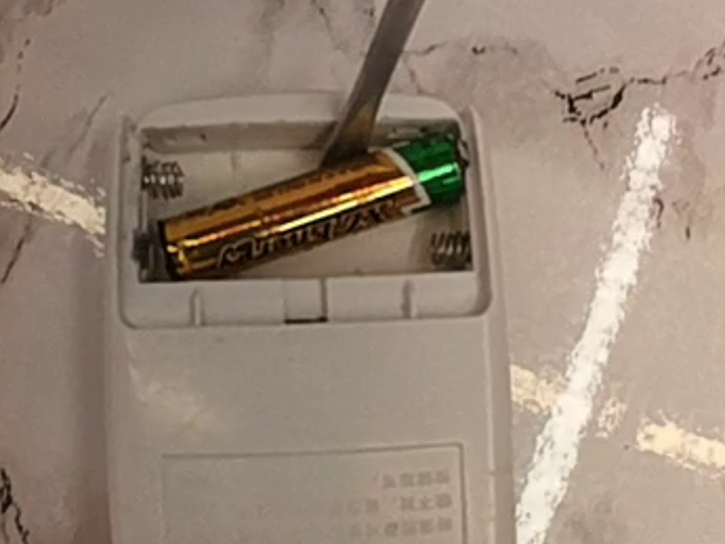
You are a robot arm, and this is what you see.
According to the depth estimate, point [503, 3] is 11 centimetres from the camera.
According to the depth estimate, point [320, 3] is 11 centimetres from the camera.
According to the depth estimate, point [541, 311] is 11 centimetres from the camera.
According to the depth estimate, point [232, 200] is 10 centimetres from the camera.
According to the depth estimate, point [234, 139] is 10 centimetres from the camera.
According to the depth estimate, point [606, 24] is 12 centimetres from the camera.
